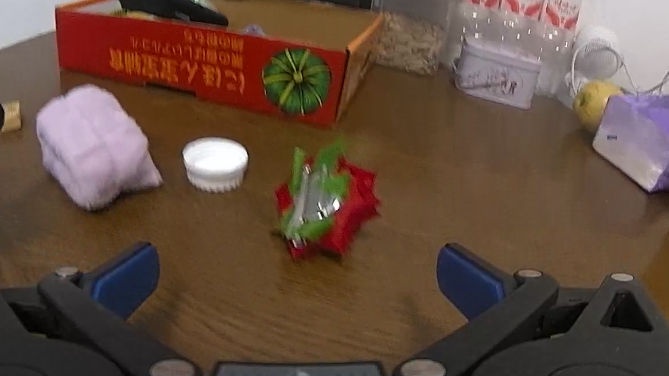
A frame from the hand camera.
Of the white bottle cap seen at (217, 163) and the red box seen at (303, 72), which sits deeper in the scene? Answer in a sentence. Looking at the white bottle cap seen at (217, 163) and the red box seen at (303, 72), the one further back is the red box.
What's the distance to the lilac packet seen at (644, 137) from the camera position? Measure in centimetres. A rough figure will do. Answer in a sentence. The distance from the camera to the lilac packet seen at (644, 137) is 33 cm.
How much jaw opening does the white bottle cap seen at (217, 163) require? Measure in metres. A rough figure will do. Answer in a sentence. The physical width of the white bottle cap seen at (217, 163) comes out to 0.04 m.
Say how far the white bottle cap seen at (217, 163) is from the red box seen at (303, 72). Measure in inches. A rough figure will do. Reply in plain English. Straight-line distance, the white bottle cap seen at (217, 163) to the red box seen at (303, 72): 5 in.
